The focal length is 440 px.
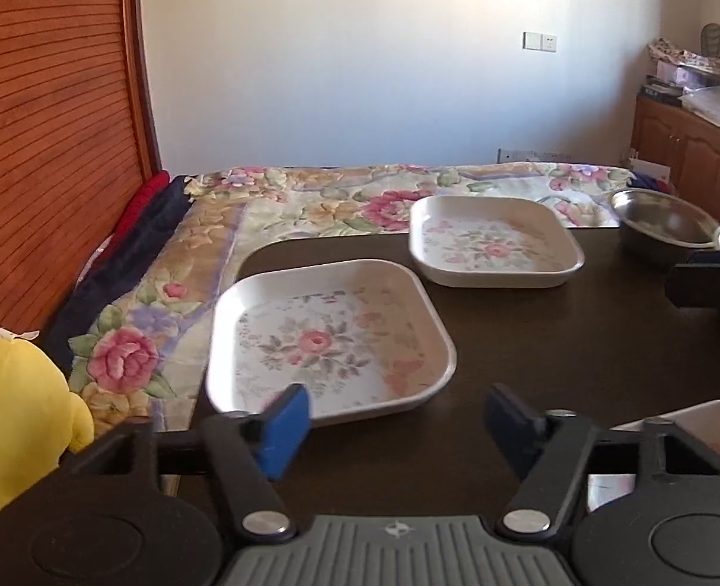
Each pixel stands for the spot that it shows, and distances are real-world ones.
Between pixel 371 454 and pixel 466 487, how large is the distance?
53 millimetres

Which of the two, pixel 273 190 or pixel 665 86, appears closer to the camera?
pixel 273 190

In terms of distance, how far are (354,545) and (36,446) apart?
52.7 cm

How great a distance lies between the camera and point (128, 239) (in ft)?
2.861

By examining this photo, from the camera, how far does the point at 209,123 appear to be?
1.923 m

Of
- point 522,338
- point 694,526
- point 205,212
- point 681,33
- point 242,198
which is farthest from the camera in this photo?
point 681,33

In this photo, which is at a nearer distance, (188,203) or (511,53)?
(188,203)

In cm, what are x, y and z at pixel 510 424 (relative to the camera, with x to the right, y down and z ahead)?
(3.8, 3.4, 10.4)

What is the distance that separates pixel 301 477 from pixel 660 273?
14.13 inches

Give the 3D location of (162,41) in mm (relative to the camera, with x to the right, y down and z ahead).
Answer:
(-959, -1165, 1679)

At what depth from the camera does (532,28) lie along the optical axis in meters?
1.667

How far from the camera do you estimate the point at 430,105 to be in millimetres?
1899

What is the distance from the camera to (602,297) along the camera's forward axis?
1.053ft

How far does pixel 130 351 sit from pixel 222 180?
0.766m

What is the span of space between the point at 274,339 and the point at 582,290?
0.246 meters

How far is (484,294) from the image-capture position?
0.334 metres

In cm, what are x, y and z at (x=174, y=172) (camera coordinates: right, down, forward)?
(-95.4, -60.5, 205.1)

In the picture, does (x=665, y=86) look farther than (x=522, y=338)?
Yes

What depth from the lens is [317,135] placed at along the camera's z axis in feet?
6.474

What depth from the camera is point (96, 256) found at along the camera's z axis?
81.8 centimetres

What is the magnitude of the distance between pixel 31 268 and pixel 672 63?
95.82 inches

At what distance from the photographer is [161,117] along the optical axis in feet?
6.199

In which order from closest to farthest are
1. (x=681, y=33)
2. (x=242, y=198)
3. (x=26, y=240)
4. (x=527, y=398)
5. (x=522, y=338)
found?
(x=527, y=398), (x=522, y=338), (x=26, y=240), (x=242, y=198), (x=681, y=33)
